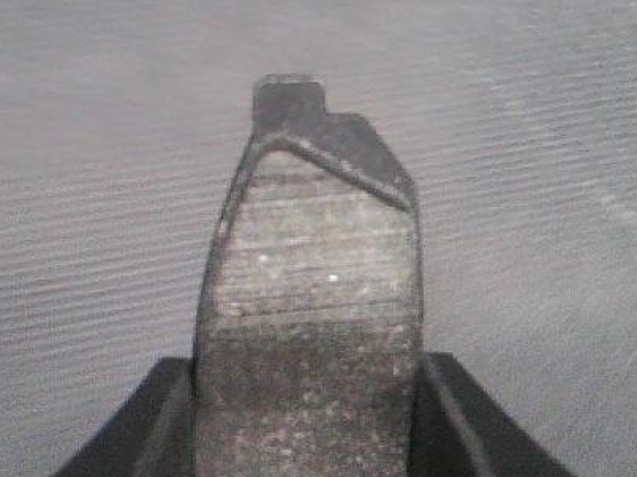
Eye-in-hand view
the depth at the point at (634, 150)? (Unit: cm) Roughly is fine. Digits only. 22
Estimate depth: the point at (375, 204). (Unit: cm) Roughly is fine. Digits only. 11
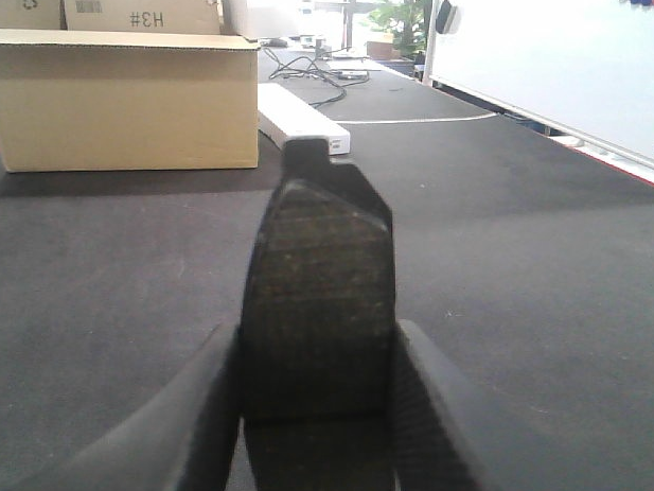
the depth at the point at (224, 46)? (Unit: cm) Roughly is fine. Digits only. 82
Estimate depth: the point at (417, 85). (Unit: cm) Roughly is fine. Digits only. 192
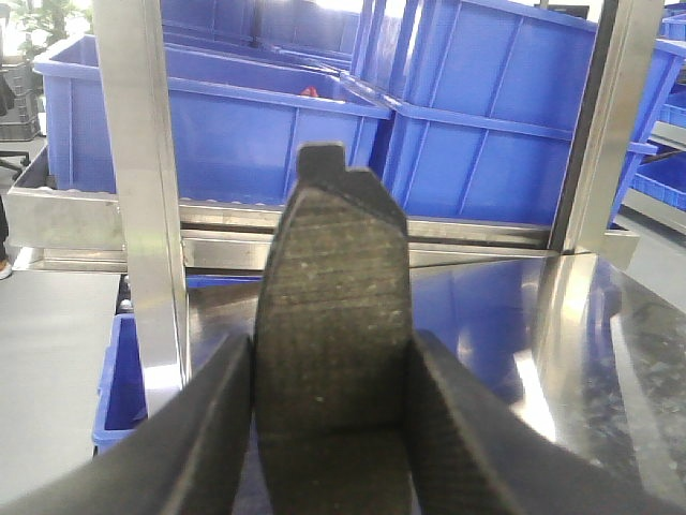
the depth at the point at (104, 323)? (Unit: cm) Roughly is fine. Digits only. 197
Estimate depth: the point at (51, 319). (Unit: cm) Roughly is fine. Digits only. 199
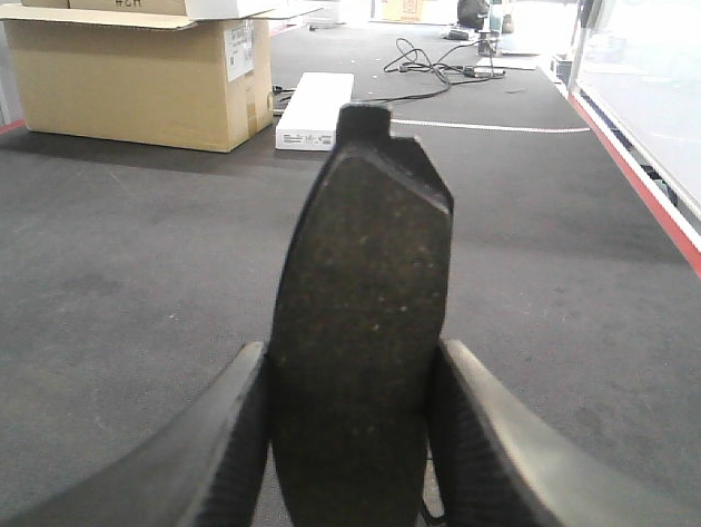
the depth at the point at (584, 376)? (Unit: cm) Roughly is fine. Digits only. 53
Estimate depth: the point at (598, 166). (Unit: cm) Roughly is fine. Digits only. 106
